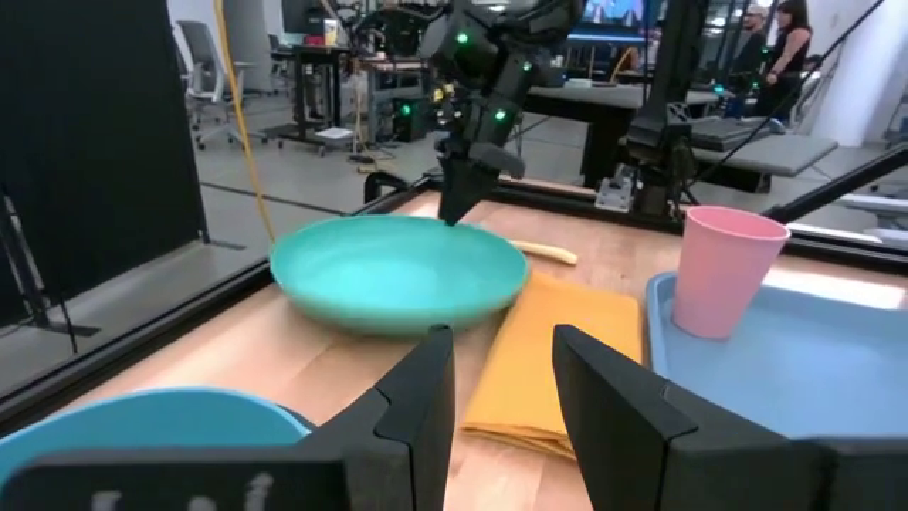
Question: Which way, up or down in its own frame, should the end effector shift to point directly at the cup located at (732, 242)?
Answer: In the tool frame, the vertical direction toward the cup located at (732, 242) is down.

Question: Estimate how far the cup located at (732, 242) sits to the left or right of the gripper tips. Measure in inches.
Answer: Centering the tool tip on the cup located at (732, 242) calls for a sideways translation of 8.5in to the right.

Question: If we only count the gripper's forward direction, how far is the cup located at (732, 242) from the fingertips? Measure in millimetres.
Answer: Ignoring sideways offset, the cup located at (732, 242) is ahead of the fingertips along the approach axis by 263mm.

